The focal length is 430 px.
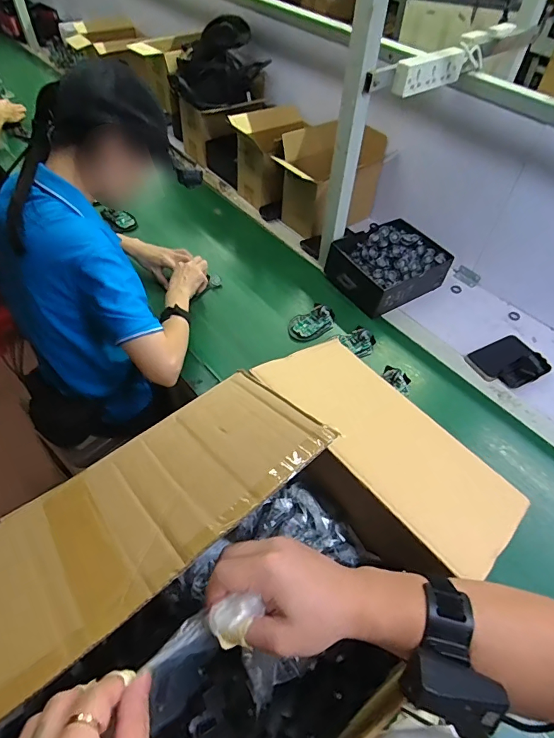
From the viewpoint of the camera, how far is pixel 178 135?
56.76 inches

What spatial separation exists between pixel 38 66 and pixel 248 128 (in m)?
1.252

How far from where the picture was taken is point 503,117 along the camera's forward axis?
0.869 meters

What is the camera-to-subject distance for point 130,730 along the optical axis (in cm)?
28.0

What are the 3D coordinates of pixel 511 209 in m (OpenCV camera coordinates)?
(0.522, -0.355, 0.963)

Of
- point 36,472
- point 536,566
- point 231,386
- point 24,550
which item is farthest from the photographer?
point 36,472

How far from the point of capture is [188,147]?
1.374 metres

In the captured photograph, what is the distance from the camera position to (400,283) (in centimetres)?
97.7

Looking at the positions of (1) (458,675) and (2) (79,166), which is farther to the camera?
(2) (79,166)

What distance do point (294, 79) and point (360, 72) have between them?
0.581 meters

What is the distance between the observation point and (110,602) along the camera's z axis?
34.6 cm

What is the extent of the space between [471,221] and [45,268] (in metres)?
0.930

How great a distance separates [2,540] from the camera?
1.344ft

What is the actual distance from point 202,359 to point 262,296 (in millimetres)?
235

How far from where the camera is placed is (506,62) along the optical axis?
39.41 inches

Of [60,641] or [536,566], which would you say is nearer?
[60,641]

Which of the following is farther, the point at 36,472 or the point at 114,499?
the point at 36,472

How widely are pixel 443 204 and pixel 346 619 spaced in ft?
3.338

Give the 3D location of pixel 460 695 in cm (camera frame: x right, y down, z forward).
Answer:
(12.6, 22.4, 29.7)

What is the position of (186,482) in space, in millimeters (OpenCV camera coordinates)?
(-89, 112, 426)

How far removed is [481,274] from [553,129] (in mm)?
343

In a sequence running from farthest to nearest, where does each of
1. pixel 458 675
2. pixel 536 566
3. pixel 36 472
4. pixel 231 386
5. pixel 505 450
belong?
pixel 36 472
pixel 505 450
pixel 536 566
pixel 231 386
pixel 458 675

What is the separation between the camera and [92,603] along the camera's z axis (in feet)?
1.138
